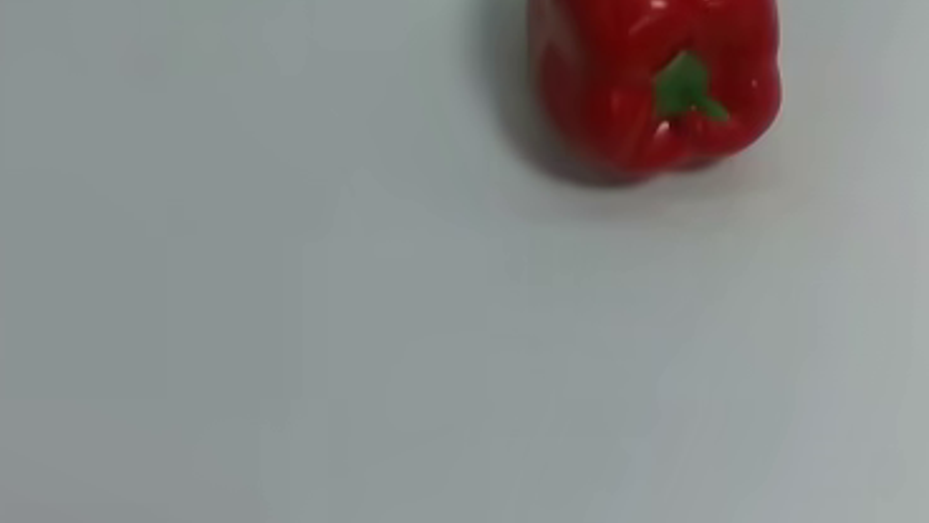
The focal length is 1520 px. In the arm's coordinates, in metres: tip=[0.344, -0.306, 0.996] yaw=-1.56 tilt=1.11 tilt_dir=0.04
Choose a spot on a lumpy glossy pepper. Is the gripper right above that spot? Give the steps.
Lumpy glossy pepper: pixel (660, 39)
Going straight down, the gripper lands: below the image
Gap right in the image ≈ 0.035 m
Gap up in the image ≈ 0.225 m
Image right, in the arm's axes = (cos(yaw), sin(yaw)) = (cos(-1.56), sin(-1.56)) = (0.011, -1.000)
Image up, in the arm's axes = (-sin(yaw), cos(yaw)) = (1.000, 0.011)
Move = gap right × image right + gap up × image up = 0.035 × (0.011, -1.000) + 0.225 × (1.000, 0.011) = (0.225, -0.033) m
New position = tip + move = (0.344, -0.306) + (0.225, -0.033) = (0.569, -0.339) m
Distance to move = √(0.225² + (-0.033)²) = 0.227 m
Lined up (within 0.02 m)? 0.227 ≥ 0.02, so no
